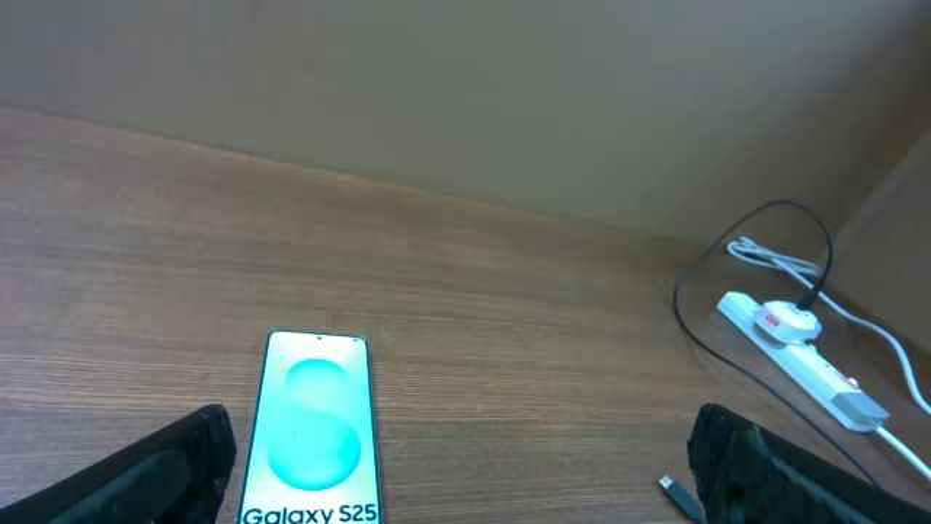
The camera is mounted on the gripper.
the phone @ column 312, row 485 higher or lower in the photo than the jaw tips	lower
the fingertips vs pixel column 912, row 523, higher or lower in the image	higher
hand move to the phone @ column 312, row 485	left: 0.080 metres; down: 0.140 metres; forward: 0.098 metres
